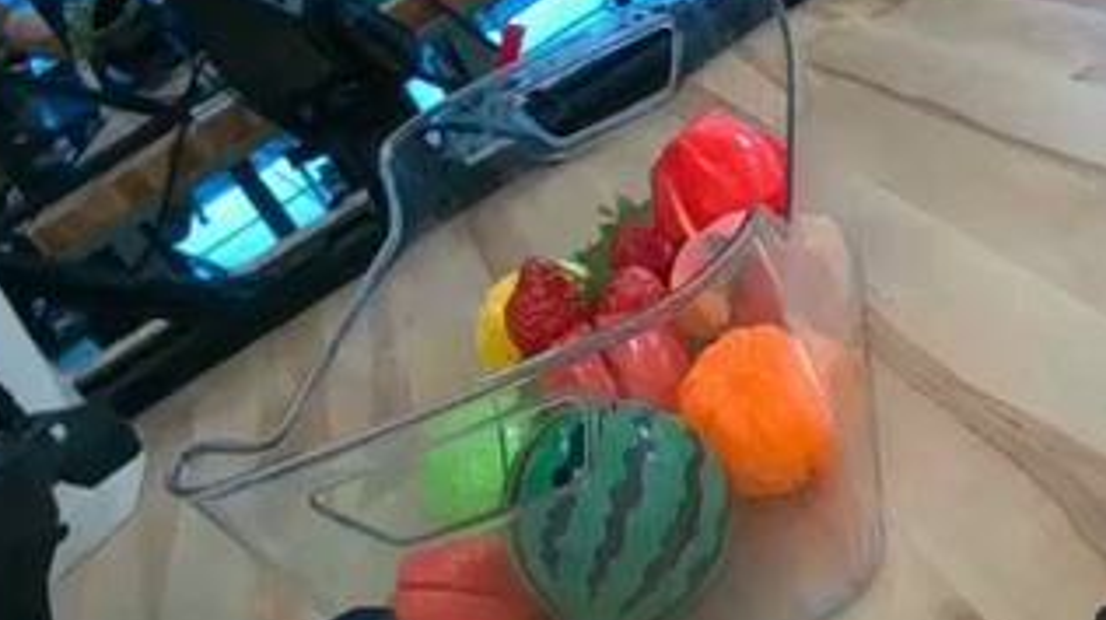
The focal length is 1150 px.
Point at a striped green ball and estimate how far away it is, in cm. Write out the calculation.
Location: (624, 520)
Edges: (519, 518), (729, 518)
Apparent size = 729 - 519 = 210 px
True size ≈ 5.4 cm
Distance from the camera = focal length * true size / apparent size = 1150 * 5.4 / 210 = 29.6 cm
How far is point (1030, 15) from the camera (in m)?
0.53
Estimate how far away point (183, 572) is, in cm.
50.4
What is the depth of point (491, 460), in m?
0.29
